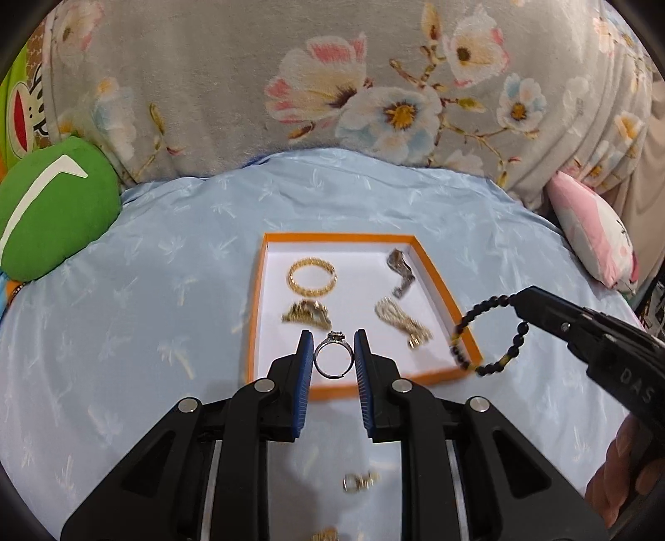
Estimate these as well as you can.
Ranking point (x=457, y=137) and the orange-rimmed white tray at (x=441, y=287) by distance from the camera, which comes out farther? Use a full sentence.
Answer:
Between the orange-rimmed white tray at (x=441, y=287) and point (x=457, y=137), the one that lies farther from the camera is point (x=457, y=137).
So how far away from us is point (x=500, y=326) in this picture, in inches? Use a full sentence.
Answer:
Looking through the camera, point (x=500, y=326) is about 10.6 inches away.
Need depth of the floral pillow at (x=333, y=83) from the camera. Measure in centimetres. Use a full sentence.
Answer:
The camera sees the floral pillow at (x=333, y=83) at a depth of 36.6 centimetres.
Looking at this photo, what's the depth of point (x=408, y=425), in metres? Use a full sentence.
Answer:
From where the picture was taken, point (x=408, y=425) is about 0.059 metres away.
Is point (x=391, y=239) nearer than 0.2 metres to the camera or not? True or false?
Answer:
false
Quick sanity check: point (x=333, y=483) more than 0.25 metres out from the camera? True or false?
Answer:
false
